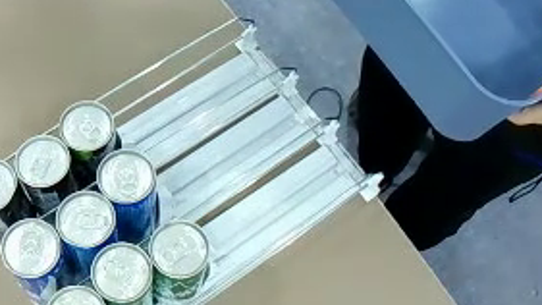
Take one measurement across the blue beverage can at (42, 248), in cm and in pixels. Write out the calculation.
Physical span ≈ 4.9 cm
Endpoints: (16, 275), (57, 234)
Apparent span = √((57 - 16)² + (275 - 234)²) = 58 px
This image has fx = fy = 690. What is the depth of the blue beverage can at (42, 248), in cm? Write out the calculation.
Distance from the camera = focal length × physical span / apparent span = 690 × 4.9 / 58 = 58.3 cm
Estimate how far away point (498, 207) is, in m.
1.776
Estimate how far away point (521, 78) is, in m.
0.538
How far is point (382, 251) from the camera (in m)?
0.736
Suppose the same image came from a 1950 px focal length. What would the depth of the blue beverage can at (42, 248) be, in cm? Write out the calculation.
Distance from the camera = focal length × physical span / apparent span = 1950 × 4.9 / 58 = 164.7 cm
